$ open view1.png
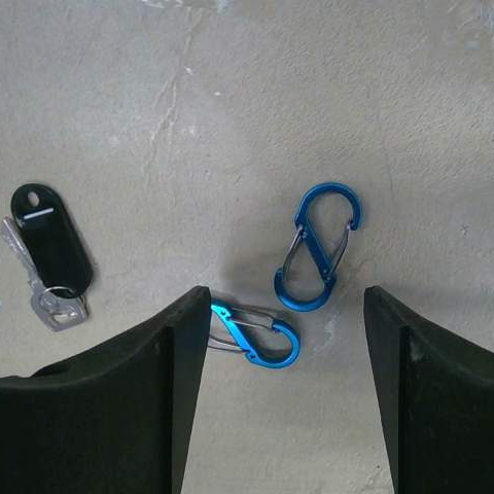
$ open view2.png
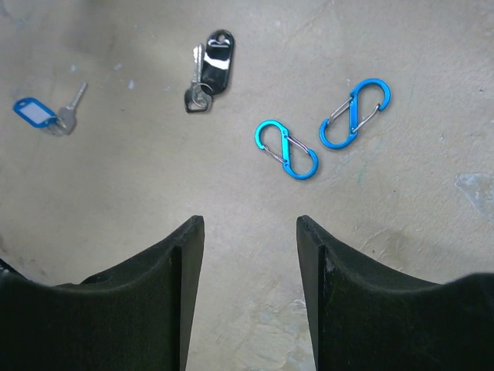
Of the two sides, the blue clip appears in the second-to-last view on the right.
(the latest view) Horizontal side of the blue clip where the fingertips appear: left
